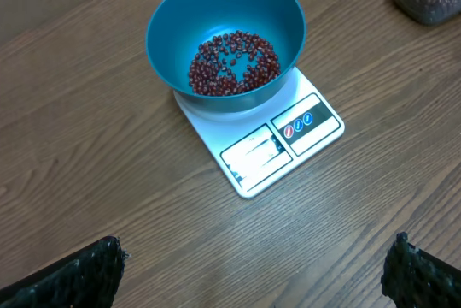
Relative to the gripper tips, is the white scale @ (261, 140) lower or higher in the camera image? In the camera image, the white scale @ (261, 140) appears higher than the gripper tips.
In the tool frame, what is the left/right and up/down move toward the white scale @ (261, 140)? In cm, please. You'd move 0.5 centimetres right and 5.8 centimetres down.
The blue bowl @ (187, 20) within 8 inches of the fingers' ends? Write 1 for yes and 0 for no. 0
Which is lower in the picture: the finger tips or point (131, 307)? In the picture, point (131, 307) appears lower than the finger tips.
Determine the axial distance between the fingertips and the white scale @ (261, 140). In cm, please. That'd be 23.1 centimetres.
